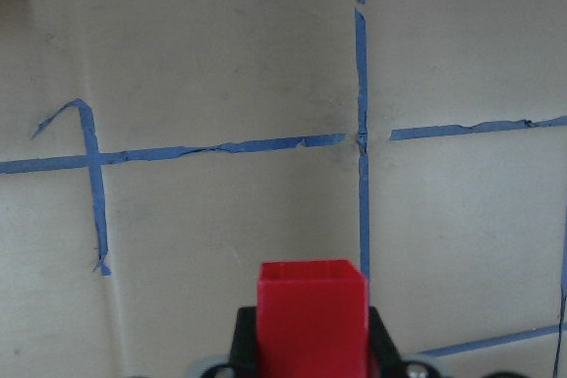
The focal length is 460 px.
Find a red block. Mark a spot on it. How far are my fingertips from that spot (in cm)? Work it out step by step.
Where the fingertips would meet: pixel (306, 334), depth: about 16.0 cm
Red block: pixel (311, 311), depth: about 13.1 cm
Forward = object depth - fingertip depth = 13.1 - 16.0 = -2.9 cm
Right of the fingertips: about -0.1 cm
Down from the fingertips: about -1.7 cm
Total distance = sqrt(forward^2 + right^2 + down^2) = sqrt((-2.9)^2 + (-0.1)^2 + (-1.7)^2) = 3.4 cm
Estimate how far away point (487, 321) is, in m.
0.496
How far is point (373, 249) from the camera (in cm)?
44.9
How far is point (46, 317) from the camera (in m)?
0.392
